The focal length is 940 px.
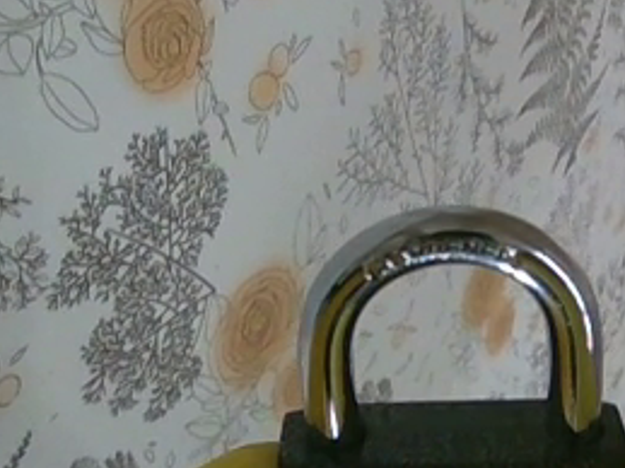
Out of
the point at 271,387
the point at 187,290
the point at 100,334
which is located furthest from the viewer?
the point at 271,387

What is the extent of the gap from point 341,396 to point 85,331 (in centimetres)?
16.3

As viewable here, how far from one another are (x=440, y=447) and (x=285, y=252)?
0.703 ft

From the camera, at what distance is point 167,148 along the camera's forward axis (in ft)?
0.809

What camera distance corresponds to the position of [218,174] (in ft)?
0.872

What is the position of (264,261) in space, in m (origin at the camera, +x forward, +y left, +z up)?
(0.296, 0.014, -0.008)

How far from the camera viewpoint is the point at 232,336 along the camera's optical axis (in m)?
0.295

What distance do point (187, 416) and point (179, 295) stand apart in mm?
42

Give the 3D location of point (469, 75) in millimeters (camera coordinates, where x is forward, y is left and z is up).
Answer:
(366, -62, 63)

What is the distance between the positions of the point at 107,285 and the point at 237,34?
0.073 metres

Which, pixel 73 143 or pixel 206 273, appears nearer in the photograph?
pixel 73 143

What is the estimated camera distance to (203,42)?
244 millimetres

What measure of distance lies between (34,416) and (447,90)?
19.3 cm

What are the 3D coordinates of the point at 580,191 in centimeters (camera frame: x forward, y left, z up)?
(51.9, -15.2, 2.4)

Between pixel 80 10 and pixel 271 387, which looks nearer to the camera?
pixel 80 10

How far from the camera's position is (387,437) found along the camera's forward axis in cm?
9.3

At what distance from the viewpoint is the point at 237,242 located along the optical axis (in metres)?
0.282

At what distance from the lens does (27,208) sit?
219 mm

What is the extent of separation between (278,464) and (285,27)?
0.195 m

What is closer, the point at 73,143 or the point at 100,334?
the point at 73,143

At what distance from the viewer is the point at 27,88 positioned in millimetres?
208

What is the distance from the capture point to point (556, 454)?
88 mm

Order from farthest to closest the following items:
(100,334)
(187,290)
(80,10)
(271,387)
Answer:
(271,387) → (187,290) → (100,334) → (80,10)
